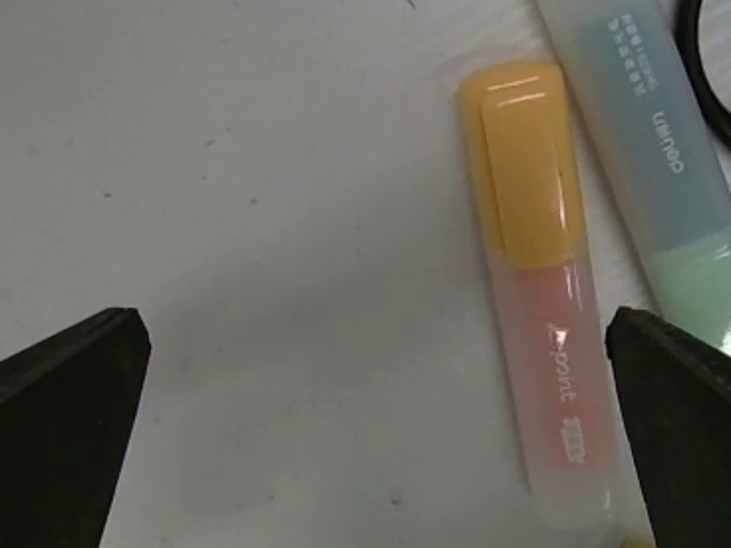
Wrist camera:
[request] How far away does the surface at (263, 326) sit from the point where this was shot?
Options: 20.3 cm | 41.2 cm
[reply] 20.3 cm
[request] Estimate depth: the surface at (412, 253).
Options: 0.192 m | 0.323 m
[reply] 0.192 m
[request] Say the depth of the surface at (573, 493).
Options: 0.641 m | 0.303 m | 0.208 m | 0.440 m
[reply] 0.208 m
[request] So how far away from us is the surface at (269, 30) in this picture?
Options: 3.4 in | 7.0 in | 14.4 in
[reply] 7.0 in
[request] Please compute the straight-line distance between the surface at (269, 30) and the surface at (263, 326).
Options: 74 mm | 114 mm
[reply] 74 mm
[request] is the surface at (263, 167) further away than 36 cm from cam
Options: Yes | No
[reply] No
